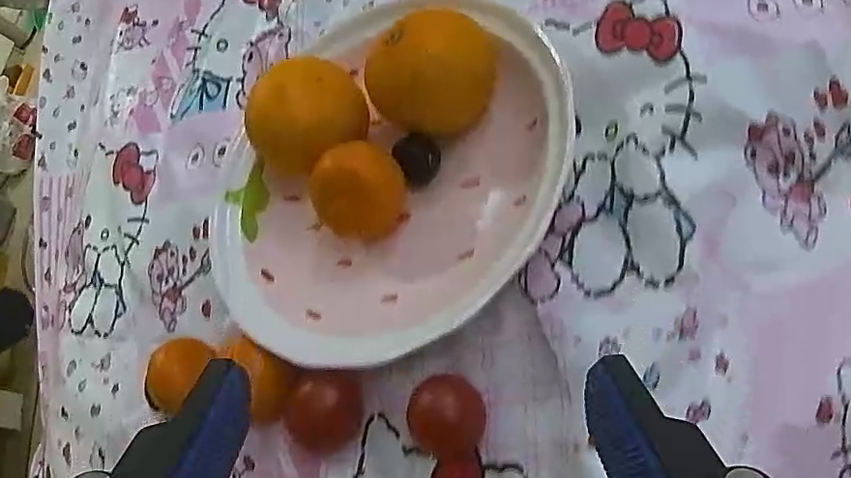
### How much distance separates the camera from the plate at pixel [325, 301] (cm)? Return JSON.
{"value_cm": 28.0}

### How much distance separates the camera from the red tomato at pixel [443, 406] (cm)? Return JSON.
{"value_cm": 21.3}

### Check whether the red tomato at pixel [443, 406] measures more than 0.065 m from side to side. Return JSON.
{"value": false}

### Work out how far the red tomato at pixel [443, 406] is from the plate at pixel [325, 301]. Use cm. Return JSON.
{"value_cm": 9.0}

